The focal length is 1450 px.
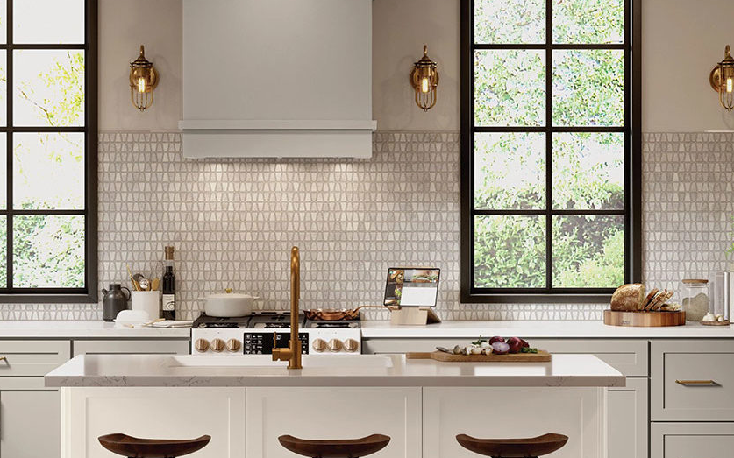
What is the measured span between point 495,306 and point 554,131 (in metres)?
0.93

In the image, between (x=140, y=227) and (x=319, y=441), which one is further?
(x=140, y=227)

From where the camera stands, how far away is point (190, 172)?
7269 mm

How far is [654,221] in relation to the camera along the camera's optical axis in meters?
7.31

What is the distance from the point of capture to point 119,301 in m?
7.07

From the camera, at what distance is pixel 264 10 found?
681cm

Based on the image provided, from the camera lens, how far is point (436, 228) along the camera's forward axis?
728 centimetres

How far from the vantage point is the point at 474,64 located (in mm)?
7343

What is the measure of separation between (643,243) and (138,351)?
257 cm

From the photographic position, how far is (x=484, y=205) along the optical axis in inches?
289

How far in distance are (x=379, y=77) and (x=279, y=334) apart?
1581mm

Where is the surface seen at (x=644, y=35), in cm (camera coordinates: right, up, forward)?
(138, 96, 732)

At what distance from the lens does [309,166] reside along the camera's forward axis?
7263 mm

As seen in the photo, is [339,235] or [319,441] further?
[339,235]

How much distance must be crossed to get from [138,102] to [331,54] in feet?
3.49

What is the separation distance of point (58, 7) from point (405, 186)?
1948 mm

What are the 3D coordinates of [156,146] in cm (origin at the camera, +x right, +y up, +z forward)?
(-105, 41, 725)

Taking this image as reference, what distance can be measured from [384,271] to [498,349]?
6.78ft

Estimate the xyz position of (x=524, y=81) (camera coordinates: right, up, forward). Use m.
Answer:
(0.79, 0.74, 7.37)

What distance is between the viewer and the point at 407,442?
4.90 metres

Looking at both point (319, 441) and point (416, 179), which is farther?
point (416, 179)
